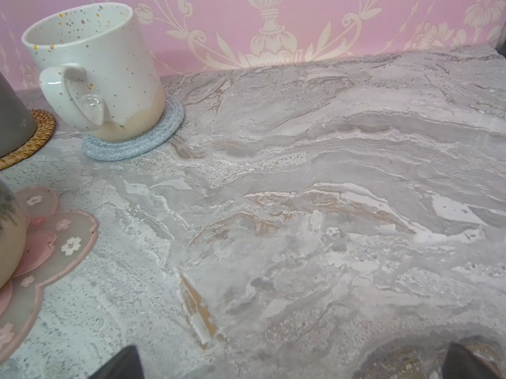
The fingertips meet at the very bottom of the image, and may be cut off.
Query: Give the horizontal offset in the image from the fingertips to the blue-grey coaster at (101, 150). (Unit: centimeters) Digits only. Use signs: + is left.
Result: 18.3
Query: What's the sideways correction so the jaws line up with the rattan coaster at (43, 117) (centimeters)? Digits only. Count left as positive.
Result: 27.9
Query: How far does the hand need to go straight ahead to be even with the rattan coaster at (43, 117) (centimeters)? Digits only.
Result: 29.0
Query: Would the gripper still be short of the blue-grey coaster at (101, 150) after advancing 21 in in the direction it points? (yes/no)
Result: No.
